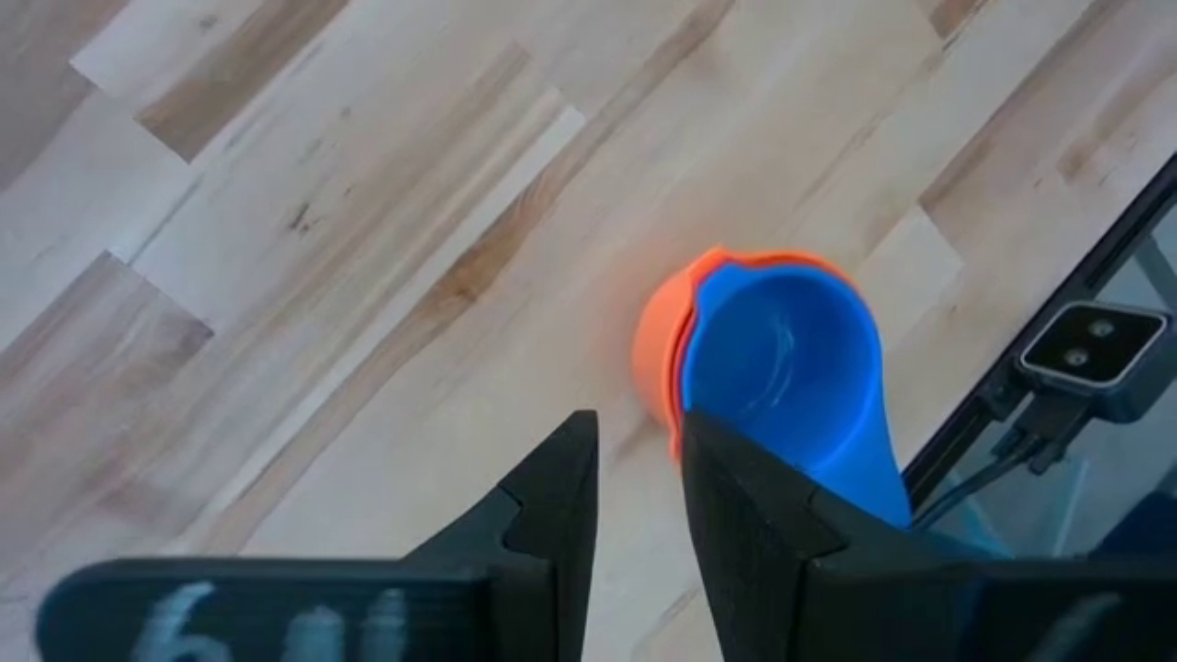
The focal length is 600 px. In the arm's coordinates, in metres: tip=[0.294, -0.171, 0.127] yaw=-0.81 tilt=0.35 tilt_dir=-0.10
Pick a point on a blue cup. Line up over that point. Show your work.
Blue cup: at (782, 376)
Going straight down, the gripper lands at: (528, 345)
Offset right in the picture ~ 0.104 m
Offset up in the picture ~ -0.014 m
Picture right, in the arm's axes = (cos(yaw), sin(yaw)) = (cos(-0.81), sin(-0.81)) = (0.689, -0.724)
Picture up, in the arm's axes = (-sin(yaw), cos(yaw)) = (0.724, 0.689)
Move = offset right * picture right + offset up * picture up = 0.104 * (0.689, -0.724) + (-0.014) * (0.724, 0.689) = (0.062, -0.085) m
Goal = tip + move = (0.294, -0.171) + (0.062, -0.085) = (0.356, -0.256) m
Distance to move = sqrt(0.062**2 + (-0.085)**2) = 0.105 m
Lined up before moving (within 0.02 m)? 0.105 >= 0.02, so no
